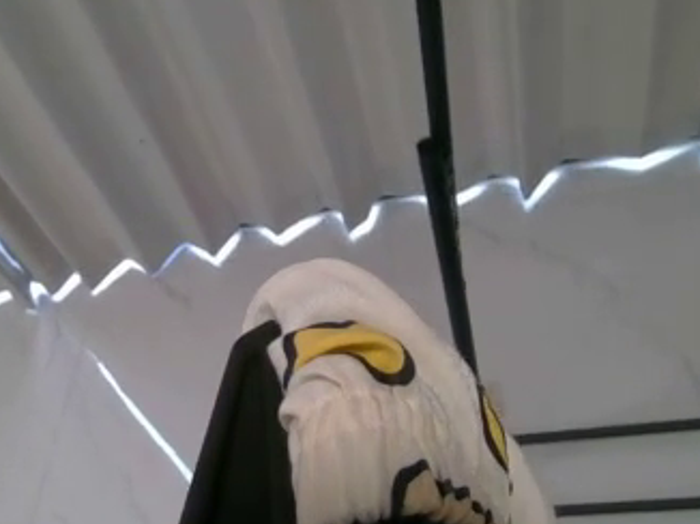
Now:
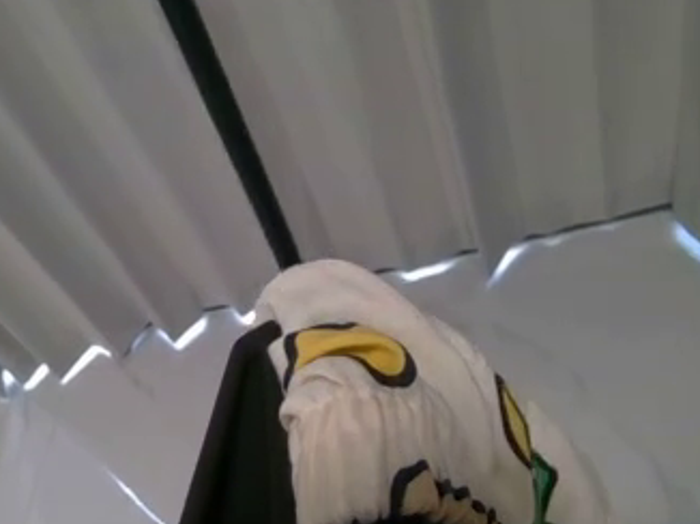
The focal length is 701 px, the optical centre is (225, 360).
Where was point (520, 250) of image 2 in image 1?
[558, 173]
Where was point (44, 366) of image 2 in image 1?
[75, 276]
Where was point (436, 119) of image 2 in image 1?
[495, 32]
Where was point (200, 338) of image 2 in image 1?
[236, 254]
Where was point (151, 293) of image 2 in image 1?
[196, 204]
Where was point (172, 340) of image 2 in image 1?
[210, 255]
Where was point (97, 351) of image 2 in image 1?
[130, 265]
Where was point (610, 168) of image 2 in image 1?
[650, 93]
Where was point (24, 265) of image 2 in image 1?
[70, 166]
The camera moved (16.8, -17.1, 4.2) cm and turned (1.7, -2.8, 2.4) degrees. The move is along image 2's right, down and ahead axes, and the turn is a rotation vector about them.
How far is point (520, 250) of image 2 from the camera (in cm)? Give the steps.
Match in image 1: (558, 173)
Lens distortion: small
Corrected for the turn = (558, 173) rotated by (-1.7, 2.8, -2.4) degrees = (590, 176)
Parallax in y = 176 - 250 = -74 px
Pixels from centre = 176 - 360 = -184 px
Depth = (focal length · move down - pixels from centre · move ahead) / parallax = (701 · (-17.1) - (-184) · 4.2) / (-74) = (-11987.1 - (-772.8)) / (-74) = -11214.3 / (-74) = 151.5 cm
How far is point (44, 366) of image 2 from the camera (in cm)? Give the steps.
Match in image 1: (75, 276)
Lens distortion: small
Corrected for the turn = (75, 276) rotated by (-1.7, 2.8, -2.4) degrees = (108, 303)
Parallax in x = 108 - 44 = 64 px
Pixels from centre = 108 - 225 = -117 px
Depth = (focal length · move right - pixels from centre · move ahead) / parallax = (701 · 16.8 - (-117) · 4.2) / 64 = (11776.8 - (-491.4)) / 64 = 12268.2 / 64 = 191.7 cm
